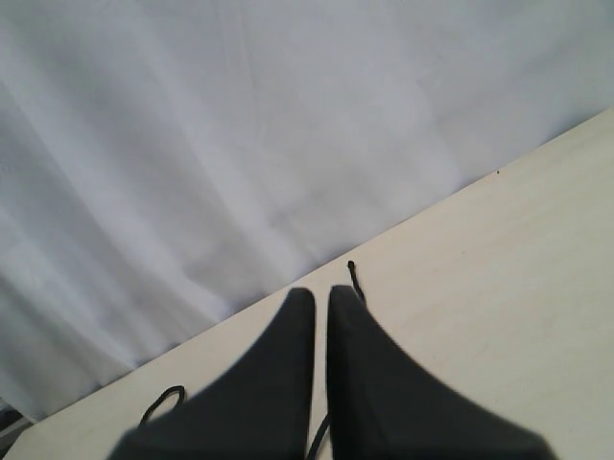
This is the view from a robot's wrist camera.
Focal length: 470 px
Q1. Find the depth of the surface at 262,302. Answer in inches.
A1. It's roughly 30.8 inches from the lens.

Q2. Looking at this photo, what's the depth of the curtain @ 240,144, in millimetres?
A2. The depth is 697 millimetres.

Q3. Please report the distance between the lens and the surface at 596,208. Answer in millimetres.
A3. Close to 495 millimetres.

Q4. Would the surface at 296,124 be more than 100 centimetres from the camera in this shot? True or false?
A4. false

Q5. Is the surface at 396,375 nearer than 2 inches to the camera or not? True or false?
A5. false

